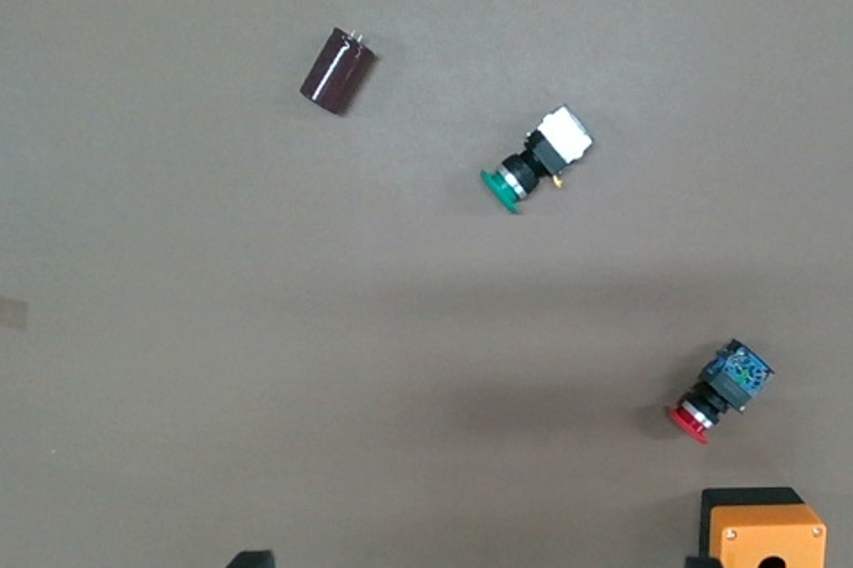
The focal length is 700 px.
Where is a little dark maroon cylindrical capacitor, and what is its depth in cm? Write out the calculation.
Location: (341, 65)
Edge pixels: (320, 104), (359, 36)
Size in pixels = √((359 − 320)² + (104 − 36)²) = 78 px
Physical size ≈ 5.3 cm
Depth = focal length × physical size ÷ size in pixels = 700 × 5.3 ÷ 78 = 47.6 cm
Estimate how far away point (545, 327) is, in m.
0.536
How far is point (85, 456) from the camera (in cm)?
55.7
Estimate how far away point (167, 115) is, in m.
0.500
